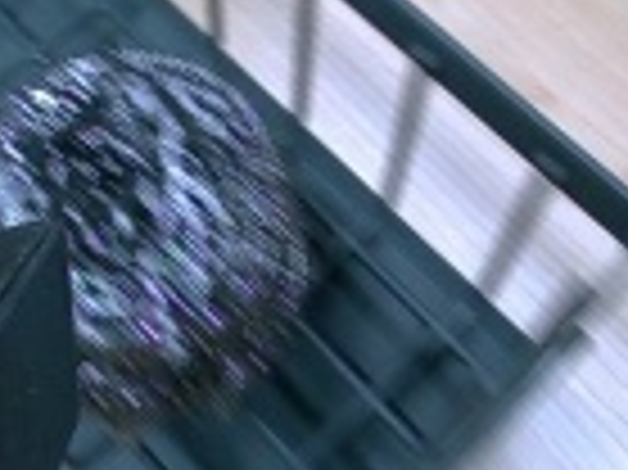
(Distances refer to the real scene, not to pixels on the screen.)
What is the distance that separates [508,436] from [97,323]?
0.361ft

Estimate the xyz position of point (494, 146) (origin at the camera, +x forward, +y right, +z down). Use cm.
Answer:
(26.5, 4.8, -2.3)

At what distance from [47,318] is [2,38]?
16.7 centimetres

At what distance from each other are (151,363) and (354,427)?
0.176 ft

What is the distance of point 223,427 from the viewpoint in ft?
0.68

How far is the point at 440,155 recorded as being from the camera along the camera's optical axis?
0.26 m

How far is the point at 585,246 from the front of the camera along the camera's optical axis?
0.837 feet

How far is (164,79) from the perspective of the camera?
0.18 metres

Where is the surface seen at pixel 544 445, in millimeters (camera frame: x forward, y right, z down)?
(233, 55, 50)

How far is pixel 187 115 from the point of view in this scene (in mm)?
181

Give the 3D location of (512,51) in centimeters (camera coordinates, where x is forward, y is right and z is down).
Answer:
(28.0, 5.6, -5.2)

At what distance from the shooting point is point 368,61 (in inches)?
10.77

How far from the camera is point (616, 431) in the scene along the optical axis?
235mm

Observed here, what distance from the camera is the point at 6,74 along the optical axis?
239 millimetres

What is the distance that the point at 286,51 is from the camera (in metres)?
0.27

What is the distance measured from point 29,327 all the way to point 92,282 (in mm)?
83

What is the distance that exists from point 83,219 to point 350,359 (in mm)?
69

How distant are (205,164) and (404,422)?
0.231ft
